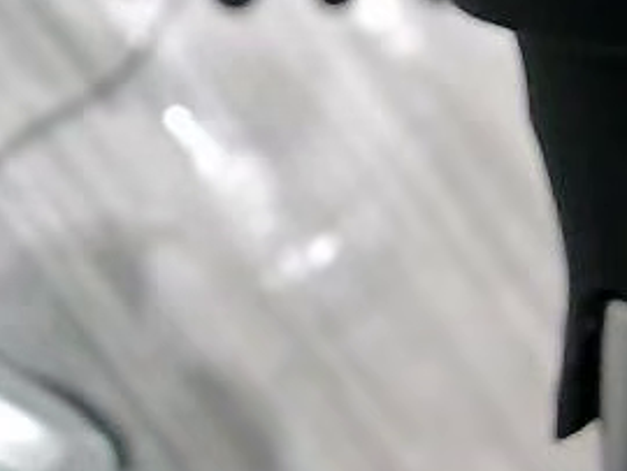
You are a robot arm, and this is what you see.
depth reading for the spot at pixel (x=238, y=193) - 696 mm
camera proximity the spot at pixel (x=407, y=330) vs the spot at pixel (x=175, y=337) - the spot at pixel (x=175, y=337)
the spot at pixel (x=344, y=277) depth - 746 mm
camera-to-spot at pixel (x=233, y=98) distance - 706 mm
